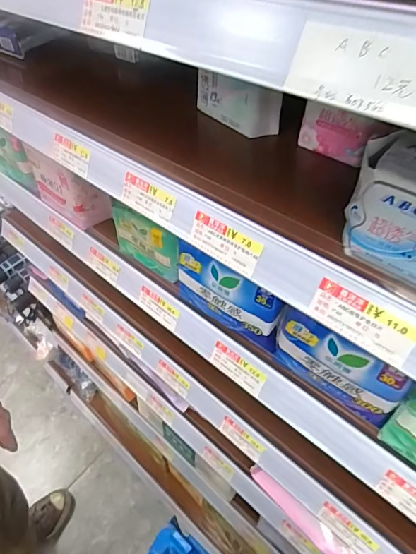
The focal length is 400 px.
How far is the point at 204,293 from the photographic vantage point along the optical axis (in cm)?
42.2

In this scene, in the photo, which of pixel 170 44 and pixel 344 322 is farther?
pixel 344 322

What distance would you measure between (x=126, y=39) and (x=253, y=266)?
179 mm

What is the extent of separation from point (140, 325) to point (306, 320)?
367 mm

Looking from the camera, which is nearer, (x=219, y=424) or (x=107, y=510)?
(x=219, y=424)

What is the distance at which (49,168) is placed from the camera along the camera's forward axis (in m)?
0.51

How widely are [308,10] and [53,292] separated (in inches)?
36.20

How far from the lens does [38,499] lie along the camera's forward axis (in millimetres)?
1394

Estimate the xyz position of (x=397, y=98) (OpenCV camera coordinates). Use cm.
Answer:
(7.6, -7.4, 16.6)

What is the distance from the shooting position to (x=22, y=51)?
1.692 ft

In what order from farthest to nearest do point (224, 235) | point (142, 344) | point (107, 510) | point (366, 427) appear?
1. point (107, 510)
2. point (142, 344)
3. point (366, 427)
4. point (224, 235)

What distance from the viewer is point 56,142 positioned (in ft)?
1.33

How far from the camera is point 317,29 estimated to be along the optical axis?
0.17 meters

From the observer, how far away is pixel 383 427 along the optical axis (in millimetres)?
367

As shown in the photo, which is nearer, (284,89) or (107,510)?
(284,89)

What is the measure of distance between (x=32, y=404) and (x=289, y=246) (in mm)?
1657

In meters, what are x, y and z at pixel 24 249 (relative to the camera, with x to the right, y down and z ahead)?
(-0.392, -0.061, 0.792)

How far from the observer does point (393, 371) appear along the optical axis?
12.60 inches

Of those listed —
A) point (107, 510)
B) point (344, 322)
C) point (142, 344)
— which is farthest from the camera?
point (107, 510)

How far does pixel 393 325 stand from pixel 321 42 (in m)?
0.17

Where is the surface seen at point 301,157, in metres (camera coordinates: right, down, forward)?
(0.084, -0.114, 0.373)

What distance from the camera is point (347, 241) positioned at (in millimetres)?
272

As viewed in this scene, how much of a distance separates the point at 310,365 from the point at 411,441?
3.60 inches
